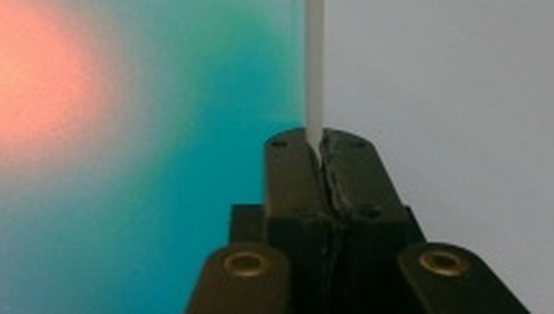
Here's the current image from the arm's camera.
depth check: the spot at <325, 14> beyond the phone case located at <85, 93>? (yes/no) Yes.
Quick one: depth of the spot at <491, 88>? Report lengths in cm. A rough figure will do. 24 centimetres.
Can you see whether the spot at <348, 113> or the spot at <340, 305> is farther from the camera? The spot at <348, 113>.
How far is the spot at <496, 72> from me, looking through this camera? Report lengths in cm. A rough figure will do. 24 centimetres.
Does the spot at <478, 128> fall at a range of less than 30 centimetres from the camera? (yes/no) Yes.
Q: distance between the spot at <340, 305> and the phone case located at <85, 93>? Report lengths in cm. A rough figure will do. 8 centimetres.
